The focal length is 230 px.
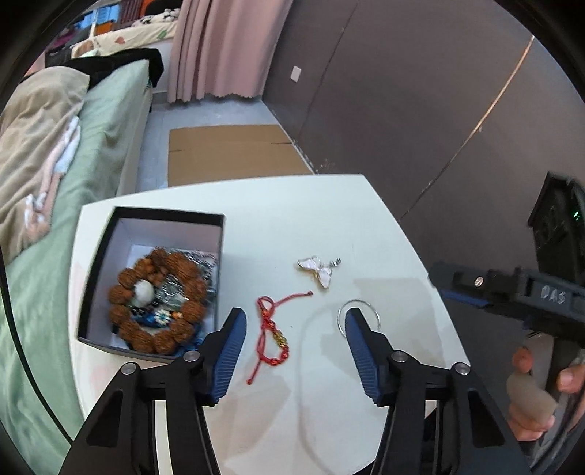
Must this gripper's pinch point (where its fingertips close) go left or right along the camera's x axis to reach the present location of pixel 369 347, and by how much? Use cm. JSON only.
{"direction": "right", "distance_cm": 3.1}

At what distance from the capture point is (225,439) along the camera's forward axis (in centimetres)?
13.1

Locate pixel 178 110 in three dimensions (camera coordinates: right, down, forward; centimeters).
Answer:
(-76.5, -94.9, 111.4)

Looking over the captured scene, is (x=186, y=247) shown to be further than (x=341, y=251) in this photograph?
No

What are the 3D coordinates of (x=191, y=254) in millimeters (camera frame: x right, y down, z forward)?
(-98, 1, 200)

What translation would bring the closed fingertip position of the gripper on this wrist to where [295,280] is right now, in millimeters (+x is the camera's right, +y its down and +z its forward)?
(2, -7, 100)

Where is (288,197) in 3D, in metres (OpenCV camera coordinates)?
(-0.008, -0.075, 0.290)

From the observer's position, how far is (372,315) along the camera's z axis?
0.233 m

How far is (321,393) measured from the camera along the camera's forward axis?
0.175 meters

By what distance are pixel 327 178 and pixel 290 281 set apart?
0.188 m

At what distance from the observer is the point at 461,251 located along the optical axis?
1.668 ft

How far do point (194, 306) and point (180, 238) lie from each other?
7.1 cm

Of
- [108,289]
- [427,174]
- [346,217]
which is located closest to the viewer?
[108,289]

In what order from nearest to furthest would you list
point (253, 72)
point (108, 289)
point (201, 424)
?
point (201, 424) → point (108, 289) → point (253, 72)

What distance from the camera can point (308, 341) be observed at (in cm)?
20.0

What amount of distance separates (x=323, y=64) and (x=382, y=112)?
48.0 cm

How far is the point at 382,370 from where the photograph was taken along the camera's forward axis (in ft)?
0.226

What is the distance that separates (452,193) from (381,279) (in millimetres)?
459

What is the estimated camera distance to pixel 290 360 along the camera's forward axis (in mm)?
186

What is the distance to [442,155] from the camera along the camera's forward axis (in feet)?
1.632

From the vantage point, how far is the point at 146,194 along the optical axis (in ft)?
0.746

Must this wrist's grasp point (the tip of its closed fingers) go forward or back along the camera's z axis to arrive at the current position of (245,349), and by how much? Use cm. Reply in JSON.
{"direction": "forward", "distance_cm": 5.0}

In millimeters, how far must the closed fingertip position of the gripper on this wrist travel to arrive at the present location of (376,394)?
74

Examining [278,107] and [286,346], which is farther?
[278,107]

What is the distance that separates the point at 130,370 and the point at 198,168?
998 millimetres

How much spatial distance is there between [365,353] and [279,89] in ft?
5.139

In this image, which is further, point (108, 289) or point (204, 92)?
point (204, 92)
